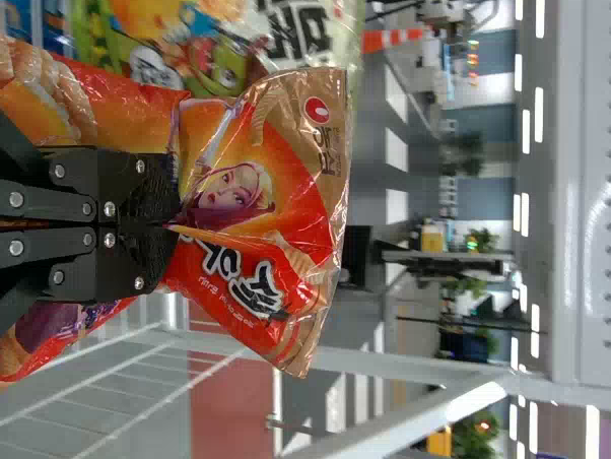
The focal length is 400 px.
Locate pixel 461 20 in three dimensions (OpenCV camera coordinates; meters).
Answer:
(2.500, -3.359, 6.262)

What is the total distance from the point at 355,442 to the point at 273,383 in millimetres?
2485

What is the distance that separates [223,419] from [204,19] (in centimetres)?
220.9

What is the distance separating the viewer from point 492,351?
20.765 ft

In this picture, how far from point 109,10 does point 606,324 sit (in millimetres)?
413

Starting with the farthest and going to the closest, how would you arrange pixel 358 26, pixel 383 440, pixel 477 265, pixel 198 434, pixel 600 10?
pixel 477 265, pixel 198 434, pixel 358 26, pixel 600 10, pixel 383 440

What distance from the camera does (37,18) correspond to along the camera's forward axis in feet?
1.157

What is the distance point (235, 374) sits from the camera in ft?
7.244

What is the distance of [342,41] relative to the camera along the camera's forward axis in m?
0.321

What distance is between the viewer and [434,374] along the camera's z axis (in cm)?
30.4

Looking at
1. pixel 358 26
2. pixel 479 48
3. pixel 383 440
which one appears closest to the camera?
pixel 383 440

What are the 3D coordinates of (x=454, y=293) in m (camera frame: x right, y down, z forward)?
(2.097, 0.911, 5.609)

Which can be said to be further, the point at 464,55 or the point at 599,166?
the point at 464,55

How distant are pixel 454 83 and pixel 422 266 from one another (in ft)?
14.291

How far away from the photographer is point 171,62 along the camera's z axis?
0.296 m

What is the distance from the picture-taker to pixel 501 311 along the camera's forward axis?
491.3 cm

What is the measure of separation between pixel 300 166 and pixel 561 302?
231mm

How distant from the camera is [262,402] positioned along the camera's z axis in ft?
7.983

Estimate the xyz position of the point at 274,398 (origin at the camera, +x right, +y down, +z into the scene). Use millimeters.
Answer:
(-195, 1071, 2545)

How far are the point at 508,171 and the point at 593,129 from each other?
6.928m

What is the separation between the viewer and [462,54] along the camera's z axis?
21.403 feet

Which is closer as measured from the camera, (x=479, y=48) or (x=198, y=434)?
(x=198, y=434)

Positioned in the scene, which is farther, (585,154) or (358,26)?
(358,26)
